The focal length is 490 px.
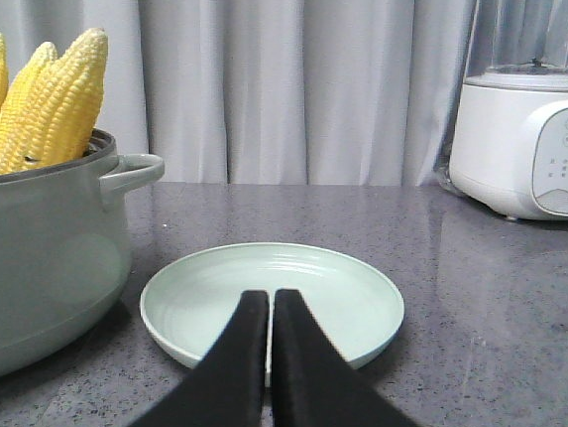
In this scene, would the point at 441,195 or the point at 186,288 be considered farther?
the point at 441,195

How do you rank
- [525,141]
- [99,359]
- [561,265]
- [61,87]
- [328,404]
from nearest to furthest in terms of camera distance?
[328,404] < [61,87] < [99,359] < [561,265] < [525,141]

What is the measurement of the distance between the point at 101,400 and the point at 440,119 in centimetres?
63.3

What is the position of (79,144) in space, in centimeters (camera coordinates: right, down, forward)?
(-13.4, -4.5, 32.1)

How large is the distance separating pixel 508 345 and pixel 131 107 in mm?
595

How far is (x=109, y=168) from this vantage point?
0.339 meters

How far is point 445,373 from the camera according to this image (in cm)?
33.6

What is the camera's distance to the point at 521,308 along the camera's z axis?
0.425 meters

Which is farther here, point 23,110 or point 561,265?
point 561,265

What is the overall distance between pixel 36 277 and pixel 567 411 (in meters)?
0.327

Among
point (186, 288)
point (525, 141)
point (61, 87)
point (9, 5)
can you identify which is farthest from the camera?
point (9, 5)

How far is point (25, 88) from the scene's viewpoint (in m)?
0.399

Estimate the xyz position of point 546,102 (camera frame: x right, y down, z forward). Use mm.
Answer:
(297, -126, 567)

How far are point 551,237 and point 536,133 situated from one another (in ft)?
0.404

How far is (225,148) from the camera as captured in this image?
771 millimetres

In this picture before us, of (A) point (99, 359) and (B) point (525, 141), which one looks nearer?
(A) point (99, 359)

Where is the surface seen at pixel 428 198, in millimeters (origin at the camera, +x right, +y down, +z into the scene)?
(213, -23, 731)

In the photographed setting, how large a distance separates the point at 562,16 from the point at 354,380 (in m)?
0.674

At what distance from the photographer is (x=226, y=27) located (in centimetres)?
71.3

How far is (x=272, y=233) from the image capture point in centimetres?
57.6

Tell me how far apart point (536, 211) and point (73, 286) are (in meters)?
0.524

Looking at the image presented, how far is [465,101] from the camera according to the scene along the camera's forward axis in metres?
0.677

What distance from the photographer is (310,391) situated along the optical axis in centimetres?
7.6
